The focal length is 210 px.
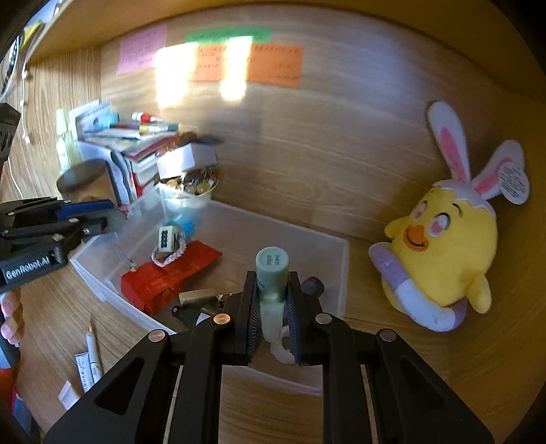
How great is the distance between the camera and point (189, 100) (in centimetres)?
28.8

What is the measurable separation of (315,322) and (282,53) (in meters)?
0.30

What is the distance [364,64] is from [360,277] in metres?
0.29

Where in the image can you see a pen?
(93,351)

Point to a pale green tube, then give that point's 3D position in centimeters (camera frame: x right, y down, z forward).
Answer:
[271,269], at (0.1, 2.0, 9.8)

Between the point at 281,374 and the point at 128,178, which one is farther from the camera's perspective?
the point at 128,178

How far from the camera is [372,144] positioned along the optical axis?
9.85 inches

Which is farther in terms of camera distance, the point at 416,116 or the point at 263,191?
the point at 263,191

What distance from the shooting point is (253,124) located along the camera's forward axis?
28.8cm

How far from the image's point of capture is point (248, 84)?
0.25m

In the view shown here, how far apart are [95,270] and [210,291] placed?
0.14 metres

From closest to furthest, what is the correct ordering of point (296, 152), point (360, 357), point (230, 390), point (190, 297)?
point (360, 357), point (230, 390), point (190, 297), point (296, 152)

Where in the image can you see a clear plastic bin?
(289, 228)

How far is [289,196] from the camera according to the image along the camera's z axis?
34.1 cm

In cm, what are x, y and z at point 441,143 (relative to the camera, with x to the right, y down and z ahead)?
(22.6, -10.8, 19.1)

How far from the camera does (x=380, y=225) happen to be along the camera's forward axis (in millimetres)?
317

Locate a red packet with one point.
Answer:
(163, 283)

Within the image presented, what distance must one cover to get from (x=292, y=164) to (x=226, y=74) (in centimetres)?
17.5

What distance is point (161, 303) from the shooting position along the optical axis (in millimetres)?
190

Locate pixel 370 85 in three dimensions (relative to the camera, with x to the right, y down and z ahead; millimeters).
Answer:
(130, -181, 204)

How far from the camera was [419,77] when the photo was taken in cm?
16.7
